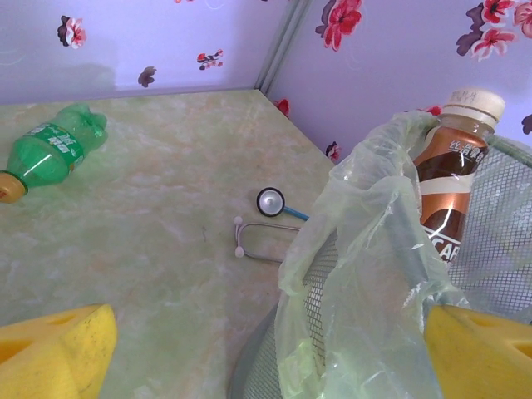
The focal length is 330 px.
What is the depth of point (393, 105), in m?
0.640
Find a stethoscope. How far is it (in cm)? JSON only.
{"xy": [270, 199], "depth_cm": 50.5}
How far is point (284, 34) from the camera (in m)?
0.728
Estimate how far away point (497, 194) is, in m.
0.259
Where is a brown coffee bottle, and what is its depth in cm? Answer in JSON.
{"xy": [455, 149], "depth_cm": 19.3}
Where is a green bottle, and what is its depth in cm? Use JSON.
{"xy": [46, 154], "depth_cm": 35.6}
